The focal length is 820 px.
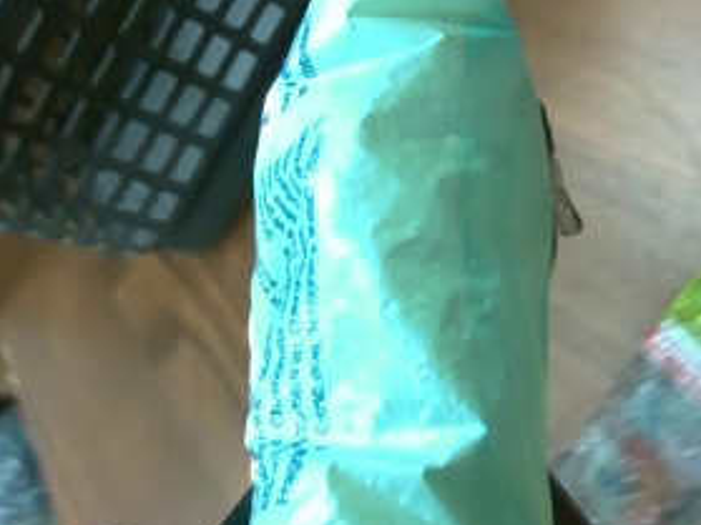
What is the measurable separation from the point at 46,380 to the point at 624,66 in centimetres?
56.6

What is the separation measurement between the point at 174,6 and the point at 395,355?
1.547 feet

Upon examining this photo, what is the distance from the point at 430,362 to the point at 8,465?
2.789m

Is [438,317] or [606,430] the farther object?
[606,430]

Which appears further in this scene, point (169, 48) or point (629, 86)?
point (169, 48)

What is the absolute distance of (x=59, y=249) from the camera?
2.667 feet

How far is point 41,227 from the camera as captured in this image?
0.533 metres

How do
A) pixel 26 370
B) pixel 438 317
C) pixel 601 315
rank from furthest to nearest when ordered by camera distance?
pixel 26 370 → pixel 601 315 → pixel 438 317

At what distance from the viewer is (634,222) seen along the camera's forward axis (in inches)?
13.56

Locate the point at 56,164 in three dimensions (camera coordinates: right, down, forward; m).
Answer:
(-0.178, -0.061, 0.507)

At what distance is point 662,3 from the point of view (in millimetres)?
367

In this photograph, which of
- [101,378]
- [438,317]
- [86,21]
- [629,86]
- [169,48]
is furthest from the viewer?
[101,378]

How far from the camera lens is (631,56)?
371mm

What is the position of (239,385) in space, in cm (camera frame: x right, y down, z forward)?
(-6.7, 7.5, 52.3)

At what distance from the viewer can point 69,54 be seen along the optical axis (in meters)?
0.470

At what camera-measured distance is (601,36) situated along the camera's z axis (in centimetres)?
38.7

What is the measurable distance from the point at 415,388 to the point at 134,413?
1.889 ft

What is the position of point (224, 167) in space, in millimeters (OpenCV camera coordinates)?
(-85, -66, 565)

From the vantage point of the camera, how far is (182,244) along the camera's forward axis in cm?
58.7

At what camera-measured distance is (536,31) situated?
1.383 ft

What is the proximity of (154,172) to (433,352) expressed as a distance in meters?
0.502

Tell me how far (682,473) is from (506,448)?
0.247m

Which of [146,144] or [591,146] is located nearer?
[591,146]
